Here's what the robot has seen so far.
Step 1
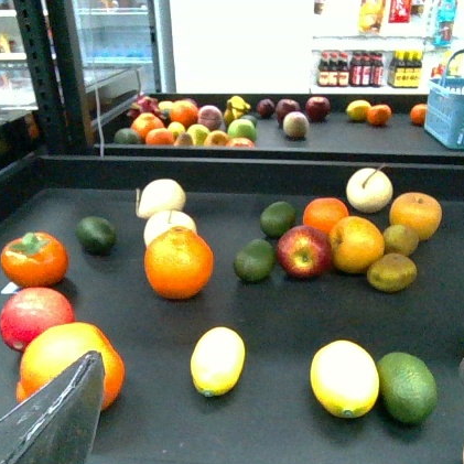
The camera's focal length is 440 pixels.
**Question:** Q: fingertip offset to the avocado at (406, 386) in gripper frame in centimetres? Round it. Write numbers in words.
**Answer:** Sixteen centimetres to the right, twenty-five centimetres down, twenty-five centimetres forward

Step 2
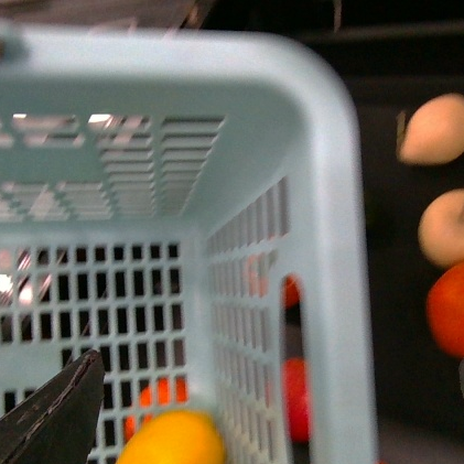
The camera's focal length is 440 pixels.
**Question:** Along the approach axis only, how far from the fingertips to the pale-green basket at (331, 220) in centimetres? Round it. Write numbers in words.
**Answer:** Seven centimetres

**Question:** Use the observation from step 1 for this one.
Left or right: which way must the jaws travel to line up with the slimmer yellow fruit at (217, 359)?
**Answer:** Left

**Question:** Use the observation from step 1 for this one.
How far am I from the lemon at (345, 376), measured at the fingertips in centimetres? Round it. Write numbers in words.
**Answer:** Thirty-six centimetres

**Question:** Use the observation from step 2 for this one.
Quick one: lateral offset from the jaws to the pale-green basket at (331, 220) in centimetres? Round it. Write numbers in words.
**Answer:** Two centimetres to the right

